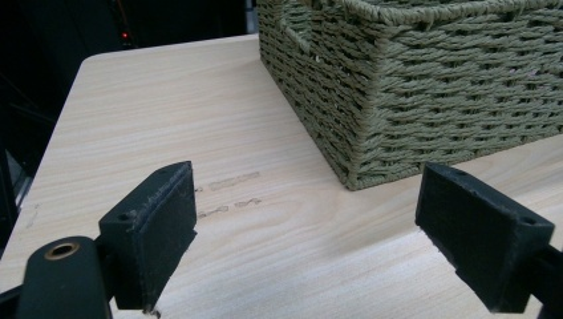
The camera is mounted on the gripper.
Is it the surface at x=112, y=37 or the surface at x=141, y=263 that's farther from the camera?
the surface at x=112, y=37
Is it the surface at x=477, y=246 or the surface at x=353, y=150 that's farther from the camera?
the surface at x=353, y=150
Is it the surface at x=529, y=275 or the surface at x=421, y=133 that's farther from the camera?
the surface at x=421, y=133
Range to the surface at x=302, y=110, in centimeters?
27.1 centimetres
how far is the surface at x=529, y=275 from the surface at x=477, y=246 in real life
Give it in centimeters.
1.2 centimetres
